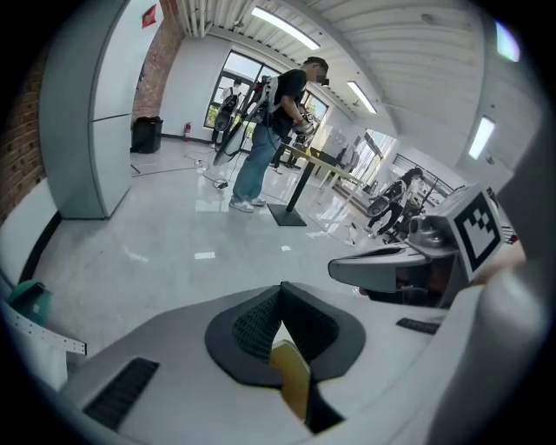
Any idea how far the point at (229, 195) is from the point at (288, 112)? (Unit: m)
0.99 m.
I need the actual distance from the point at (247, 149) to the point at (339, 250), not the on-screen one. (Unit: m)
3.42 m.
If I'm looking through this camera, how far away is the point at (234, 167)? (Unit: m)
2.13 m.
